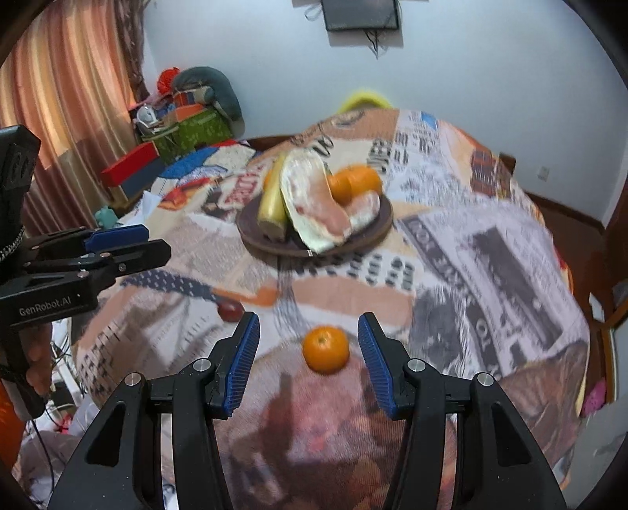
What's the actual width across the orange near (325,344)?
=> Around 3.3 centimetres across.
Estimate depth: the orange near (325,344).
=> That's 15.9 centimetres.
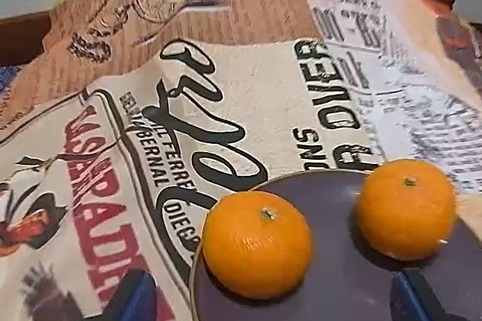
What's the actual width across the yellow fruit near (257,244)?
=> Around 6.1 centimetres across.
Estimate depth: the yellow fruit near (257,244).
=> That's 22.3 centimetres.
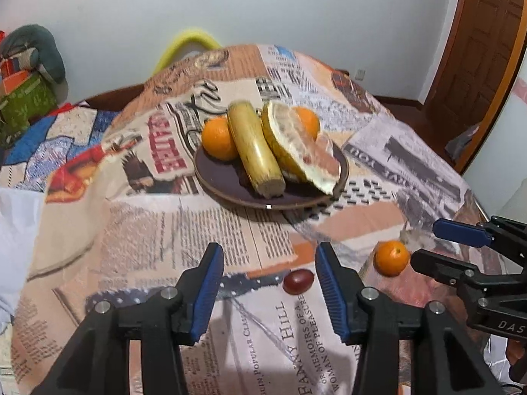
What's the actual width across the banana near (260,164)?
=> Around 3.1 centimetres across.
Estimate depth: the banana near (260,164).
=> That's 22.9 centimetres.
